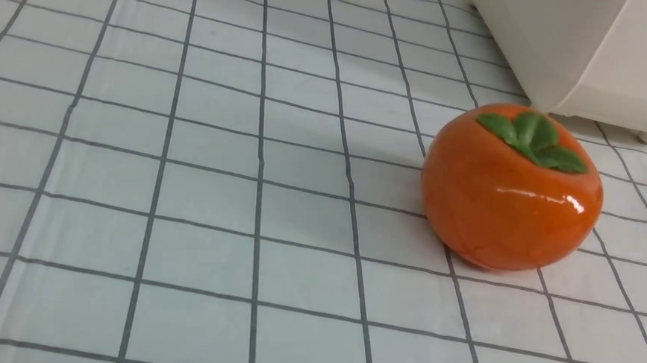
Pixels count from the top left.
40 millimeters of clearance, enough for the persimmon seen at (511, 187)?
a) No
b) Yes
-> a
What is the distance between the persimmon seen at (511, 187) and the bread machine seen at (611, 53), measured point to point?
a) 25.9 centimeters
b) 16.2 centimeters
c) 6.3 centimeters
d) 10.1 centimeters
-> b
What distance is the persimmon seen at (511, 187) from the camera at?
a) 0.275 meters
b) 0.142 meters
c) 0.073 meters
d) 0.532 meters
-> a
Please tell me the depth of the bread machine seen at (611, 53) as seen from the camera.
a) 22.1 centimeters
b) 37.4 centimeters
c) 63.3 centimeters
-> b
